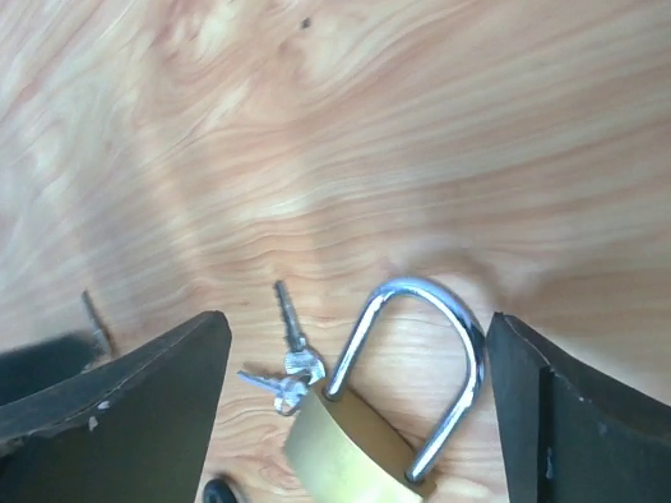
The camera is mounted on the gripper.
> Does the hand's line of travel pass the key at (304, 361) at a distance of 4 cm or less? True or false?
False
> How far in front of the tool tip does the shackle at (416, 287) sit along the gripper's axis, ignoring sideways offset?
1.6 cm
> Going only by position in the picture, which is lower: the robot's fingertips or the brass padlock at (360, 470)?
The brass padlock at (360, 470)
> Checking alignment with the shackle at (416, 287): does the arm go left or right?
Right
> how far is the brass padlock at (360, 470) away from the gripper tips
7.0 cm
